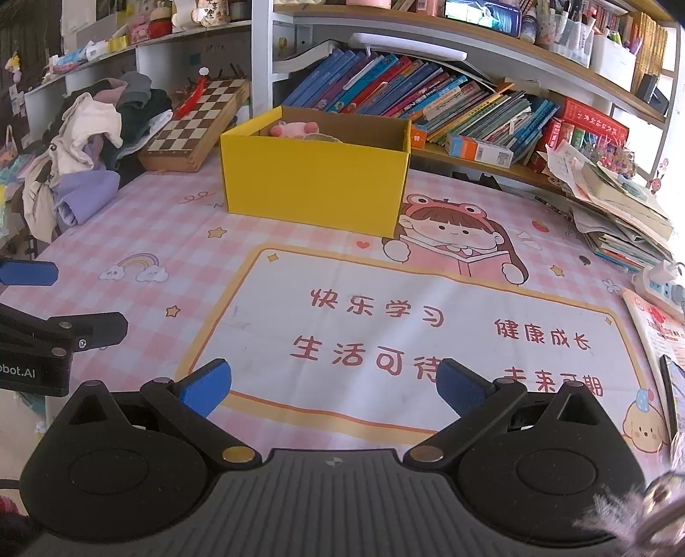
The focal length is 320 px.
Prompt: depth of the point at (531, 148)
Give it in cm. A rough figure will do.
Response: 59 centimetres

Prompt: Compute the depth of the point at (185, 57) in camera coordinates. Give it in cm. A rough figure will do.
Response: 77 centimetres

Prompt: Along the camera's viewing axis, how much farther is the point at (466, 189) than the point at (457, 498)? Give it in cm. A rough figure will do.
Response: 52 centimetres

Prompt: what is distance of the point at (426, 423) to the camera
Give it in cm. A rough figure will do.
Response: 23 centimetres

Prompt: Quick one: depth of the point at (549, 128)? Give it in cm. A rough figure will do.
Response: 54 centimetres

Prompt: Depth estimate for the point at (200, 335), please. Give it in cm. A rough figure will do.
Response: 28 centimetres

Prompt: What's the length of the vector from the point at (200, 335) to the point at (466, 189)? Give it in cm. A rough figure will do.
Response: 53 centimetres

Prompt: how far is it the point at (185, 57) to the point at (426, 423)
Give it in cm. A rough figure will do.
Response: 115 centimetres

